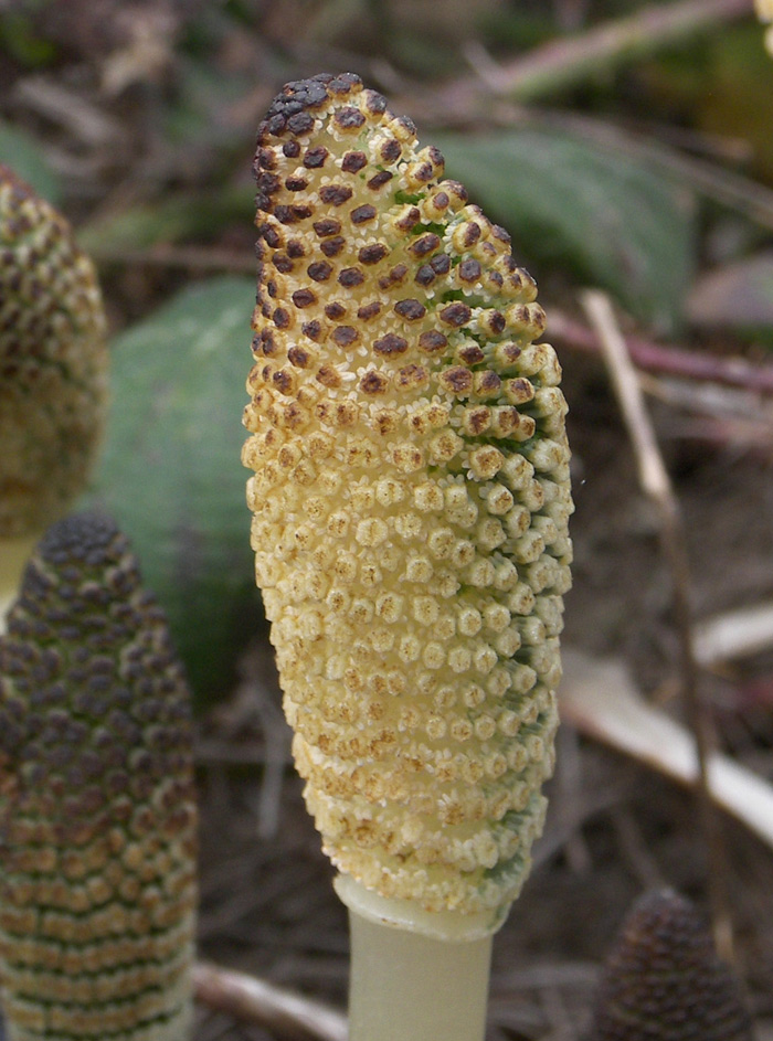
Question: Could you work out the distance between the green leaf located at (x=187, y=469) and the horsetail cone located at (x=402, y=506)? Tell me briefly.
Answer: The distance is about 9.6 cm.

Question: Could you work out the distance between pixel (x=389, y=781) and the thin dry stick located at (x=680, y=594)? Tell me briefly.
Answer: The distance is about 7.0 cm.

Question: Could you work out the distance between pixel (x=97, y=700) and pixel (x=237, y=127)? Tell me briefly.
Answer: The distance is about 14.8 cm.

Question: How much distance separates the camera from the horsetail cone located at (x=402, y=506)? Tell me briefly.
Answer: 15.5 cm or so.

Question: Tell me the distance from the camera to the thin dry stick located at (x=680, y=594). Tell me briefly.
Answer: Depth: 22.3 cm.

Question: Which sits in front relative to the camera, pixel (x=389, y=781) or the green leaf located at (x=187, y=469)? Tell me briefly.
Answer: It's pixel (x=389, y=781).

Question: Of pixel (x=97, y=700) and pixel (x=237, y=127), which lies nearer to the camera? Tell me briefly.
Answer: Looks like pixel (x=97, y=700).

